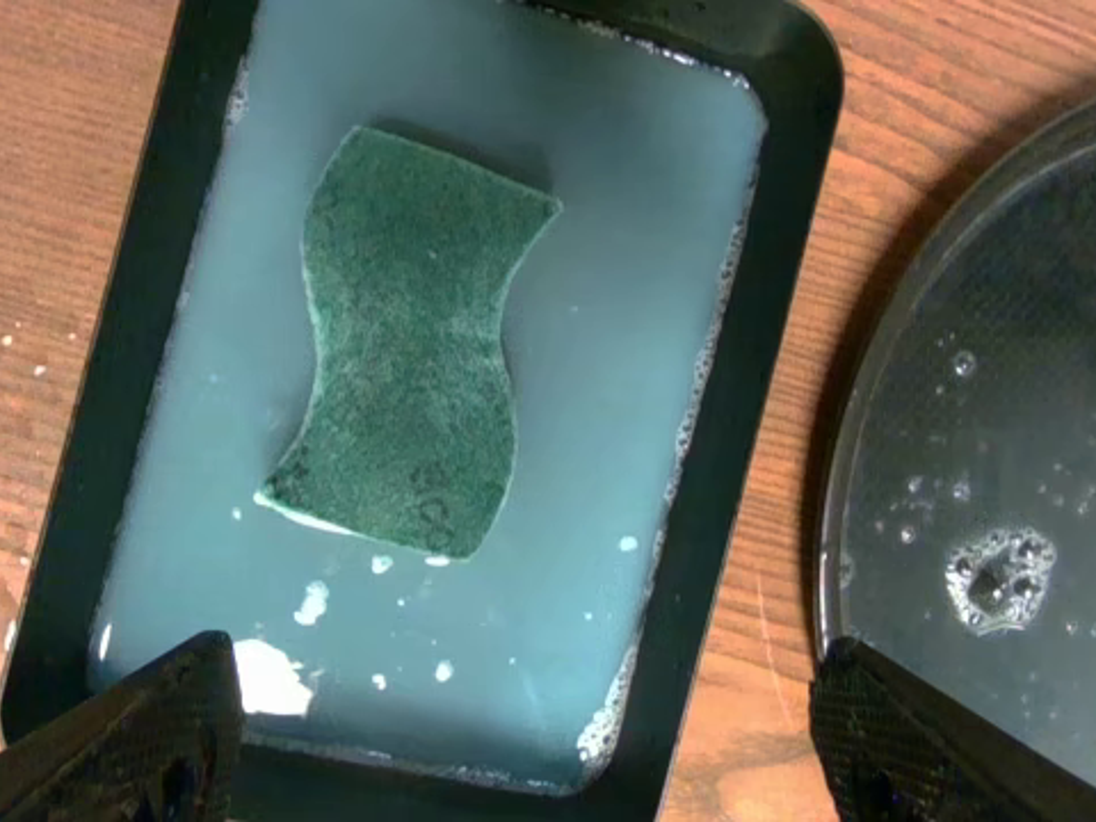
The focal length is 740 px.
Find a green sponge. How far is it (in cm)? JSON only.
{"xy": [414, 341], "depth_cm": 22.8}
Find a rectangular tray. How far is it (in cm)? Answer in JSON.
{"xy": [766, 366], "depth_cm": 22.9}
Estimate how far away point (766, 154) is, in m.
0.256
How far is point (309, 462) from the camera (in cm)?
22.0
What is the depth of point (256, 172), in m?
0.233
